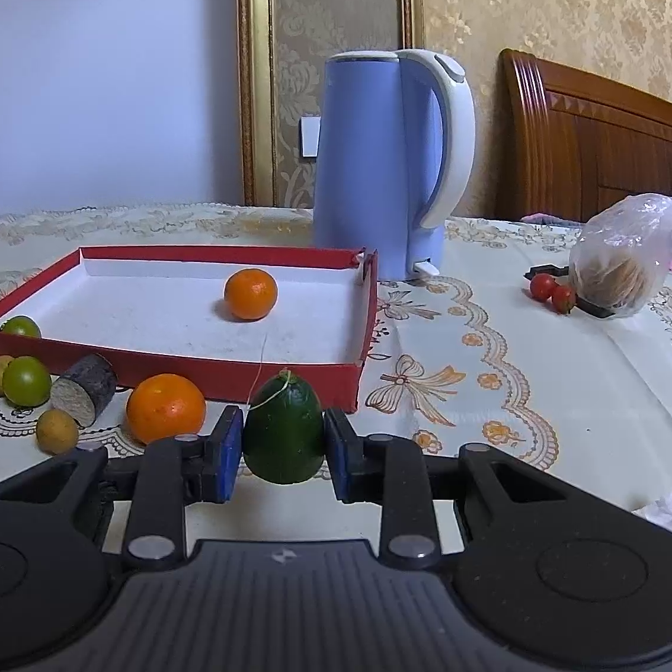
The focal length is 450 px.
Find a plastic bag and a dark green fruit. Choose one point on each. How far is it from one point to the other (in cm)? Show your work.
Plastic bag: at (621, 256), depth ≈ 31.6 cm
Dark green fruit: at (282, 441), depth ≈ 12.5 cm
Difference across the image ≈ 32.1 cm
Depth difference = 31.6 − 12.5 = 19.1 cm
Straight-line distance = √(difference across the image² + depth difference²) = √(32.1² + 19.1²) = 37.4 cm
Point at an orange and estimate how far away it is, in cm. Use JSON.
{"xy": [167, 406], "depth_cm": 23.1}
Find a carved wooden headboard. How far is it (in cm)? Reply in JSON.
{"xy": [595, 141], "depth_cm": 89.0}
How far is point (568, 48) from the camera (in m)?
0.867
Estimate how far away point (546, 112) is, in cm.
86.8
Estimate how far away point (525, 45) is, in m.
0.870
